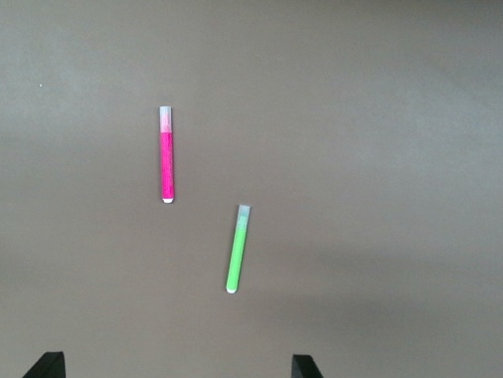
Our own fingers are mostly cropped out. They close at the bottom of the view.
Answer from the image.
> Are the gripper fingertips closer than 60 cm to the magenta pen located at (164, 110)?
Yes.
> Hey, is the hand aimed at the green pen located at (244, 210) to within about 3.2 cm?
No.
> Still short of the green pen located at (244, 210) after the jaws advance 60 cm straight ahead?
No.
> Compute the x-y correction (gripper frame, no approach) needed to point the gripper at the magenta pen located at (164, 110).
Left by 4.6 cm, then up by 17.3 cm.
